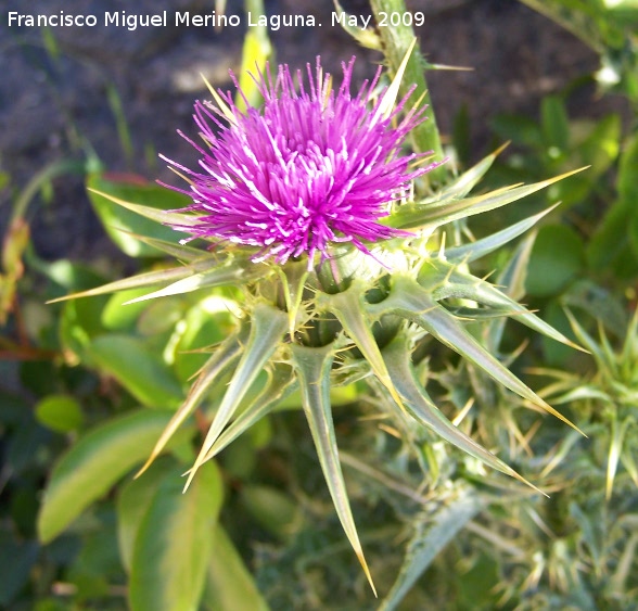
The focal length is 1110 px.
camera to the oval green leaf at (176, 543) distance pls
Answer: 24.1 centimeters.
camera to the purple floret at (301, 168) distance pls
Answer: 17.3 centimeters.
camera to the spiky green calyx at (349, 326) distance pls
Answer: 16.8 centimeters.
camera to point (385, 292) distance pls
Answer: 18.0 centimeters.
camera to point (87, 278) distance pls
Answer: 32.7 centimeters.
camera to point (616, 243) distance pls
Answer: 28.7 centimeters.
